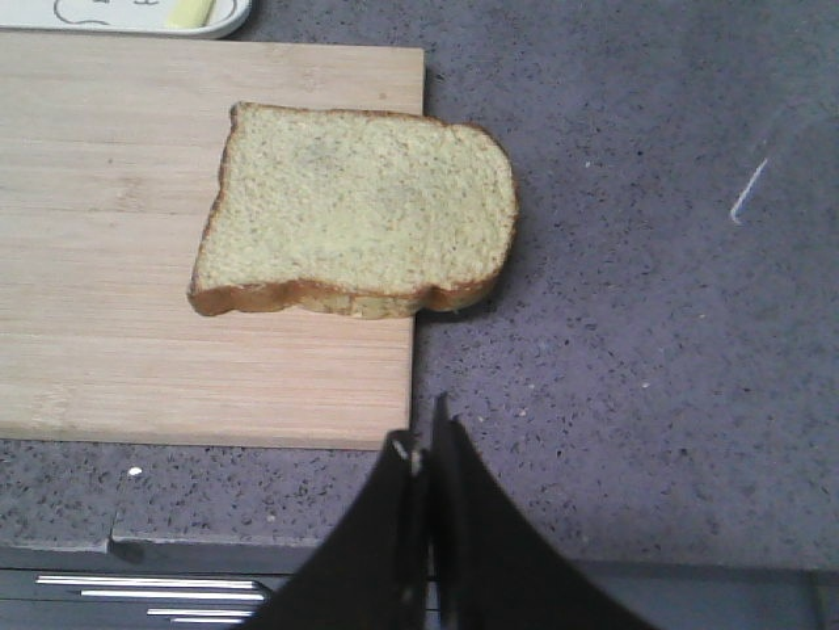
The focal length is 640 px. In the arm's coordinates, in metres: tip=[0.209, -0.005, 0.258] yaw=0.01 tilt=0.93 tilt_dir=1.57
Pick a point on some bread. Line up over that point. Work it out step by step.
Bread: at (374, 215)
Spot straight below the gripper: (432, 601)
Offset right in the image ~ -0.022 m
Offset up in the image ~ 0.156 m
Image right, in the arm's axes = (cos(yaw), sin(yaw)) = (cos(0.01), sin(0.01)) = (1.000, 0.010)
Image up, in the arm's axes = (-sin(yaw), cos(yaw)) = (-0.010, 1.000)
Move = offset right * image right + offset up * image up = -0.022 * (1.000, 0.010) + 0.156 * (-0.010, 1.000) = (-0.024, 0.156) m
Goal = tip + move = (0.209, -0.005) + (-0.024, 0.156) = (0.185, 0.151) m
Distance to move = sqrt((-0.024)**2 + 0.156**2) = 0.158 m
Lined up already (within 0.02 m)? 0.158 >= 0.02, so no
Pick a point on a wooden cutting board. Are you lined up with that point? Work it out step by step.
Wooden cutting board: at (114, 124)
Spot straight below the gripper: (432, 601)
Offset right in the image ~ -0.162 m
Offset up in the image ~ 0.231 m
Image right, in the arm's axes = (cos(yaw), sin(yaw)) = (cos(0.01), sin(0.01)) = (1.000, 0.010)
Image up, in the arm's axes = (-sin(yaw), cos(yaw)) = (-0.010, 1.000)
Move = offset right * image right + offset up * image up = -0.162 * (1.000, 0.010) + 0.231 * (-0.010, 1.000) = (-0.164, 0.229) m
Goal = tip + move = (0.209, -0.005) + (-0.164, 0.229) = (0.045, 0.224) m
Distance to move = sqrt((-0.164)**2 + 0.229**2) = 0.282 m
Lined up (within 0.02 m)? 0.282 >= 0.02, so no
